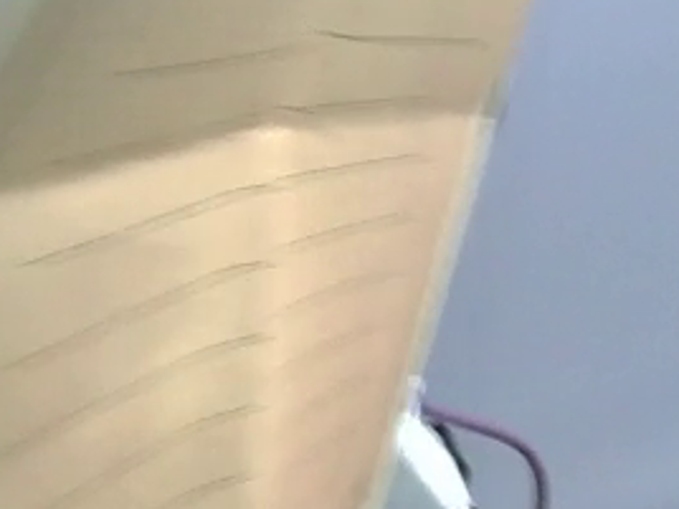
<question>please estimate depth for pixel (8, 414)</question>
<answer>~12.4 centimeters</answer>
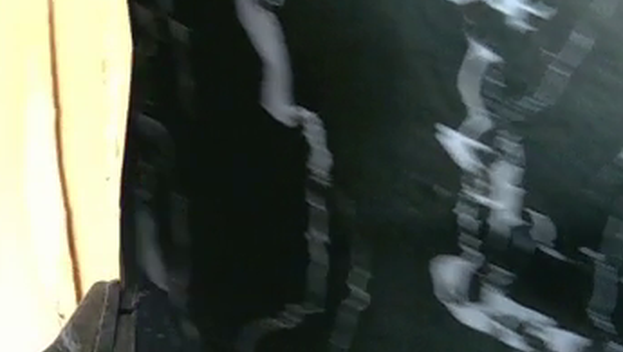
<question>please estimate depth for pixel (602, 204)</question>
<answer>~15.7 centimeters</answer>
